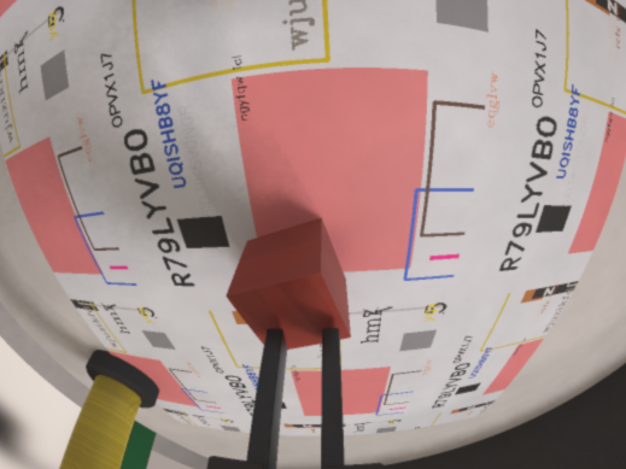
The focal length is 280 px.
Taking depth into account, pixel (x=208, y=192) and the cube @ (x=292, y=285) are 6.2 cm apart.
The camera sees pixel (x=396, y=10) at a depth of 8.1 cm.
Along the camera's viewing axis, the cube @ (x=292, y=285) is 10.2 cm out.
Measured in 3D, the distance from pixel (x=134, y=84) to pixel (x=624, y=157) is 28.1 cm.
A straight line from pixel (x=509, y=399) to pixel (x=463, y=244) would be 30.9 cm long.
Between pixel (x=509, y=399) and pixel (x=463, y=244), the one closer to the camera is pixel (x=463, y=244).
